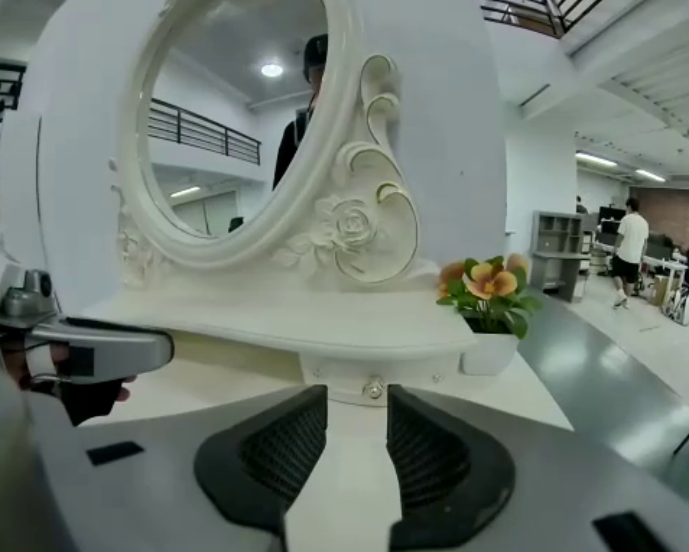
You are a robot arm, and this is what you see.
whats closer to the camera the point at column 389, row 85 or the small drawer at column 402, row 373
The small drawer at column 402, row 373
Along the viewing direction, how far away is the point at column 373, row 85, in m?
0.221 m
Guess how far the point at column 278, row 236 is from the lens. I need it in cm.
29.9 cm
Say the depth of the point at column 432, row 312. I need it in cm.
22.8 cm
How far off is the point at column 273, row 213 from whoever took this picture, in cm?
28.5 cm
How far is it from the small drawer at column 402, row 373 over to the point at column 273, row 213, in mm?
251 mm
